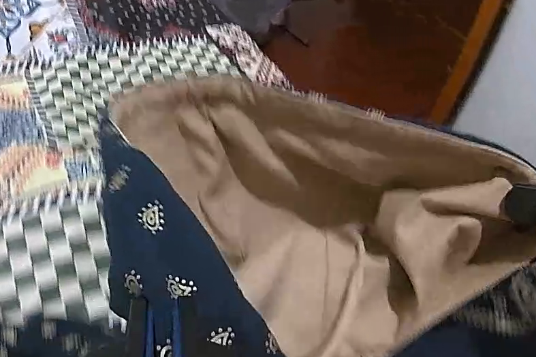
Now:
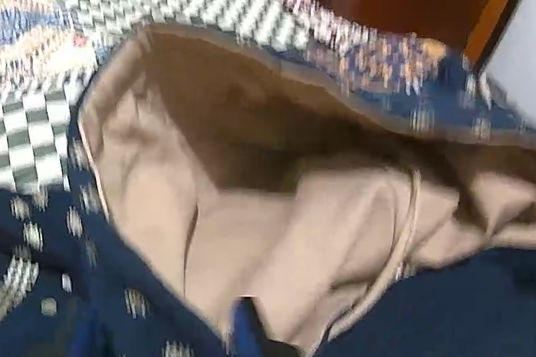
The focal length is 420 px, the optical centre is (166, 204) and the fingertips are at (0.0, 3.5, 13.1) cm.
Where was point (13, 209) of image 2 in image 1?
[1, 344]
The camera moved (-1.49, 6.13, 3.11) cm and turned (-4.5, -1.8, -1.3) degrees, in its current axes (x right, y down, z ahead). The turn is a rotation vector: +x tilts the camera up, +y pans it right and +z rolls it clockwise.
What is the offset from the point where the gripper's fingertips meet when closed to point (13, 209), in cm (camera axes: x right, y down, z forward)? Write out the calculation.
Match in image 1: (1, 344)
Lens distortion: too large to triangulate
Estimated depth ≈ 20.5 cm
Right of the camera ≈ -7.8 cm
Down from the camera ≈ 0.2 cm
Offset = (right, down, depth) − fingertips = (-7.8, 0.2, 20.5) − (0.0, 3.5, 13.1) = (-7.8, -3.3, 7.4) cm
Would the fingertips close on that exact spot? no
